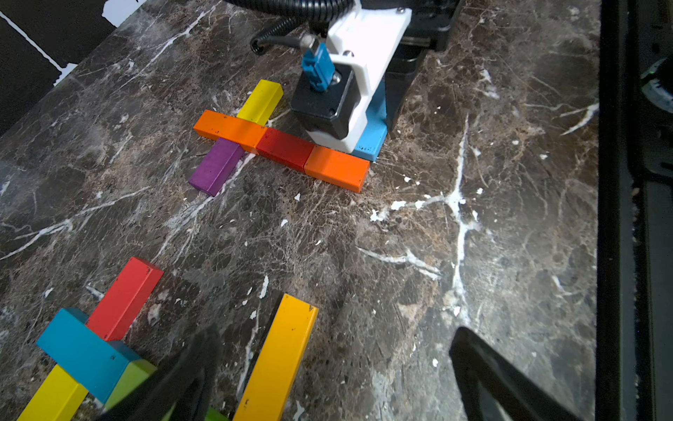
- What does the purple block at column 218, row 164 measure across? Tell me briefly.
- Around 0.032 m, I'd say.
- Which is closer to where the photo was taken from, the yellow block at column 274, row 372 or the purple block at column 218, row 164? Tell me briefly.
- The yellow block sits closer.
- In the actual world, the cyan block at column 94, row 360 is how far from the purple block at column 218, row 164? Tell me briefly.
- Approximately 0.183 m.
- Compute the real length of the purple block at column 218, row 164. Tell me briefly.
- I'd put the purple block at column 218, row 164 at 0.060 m.
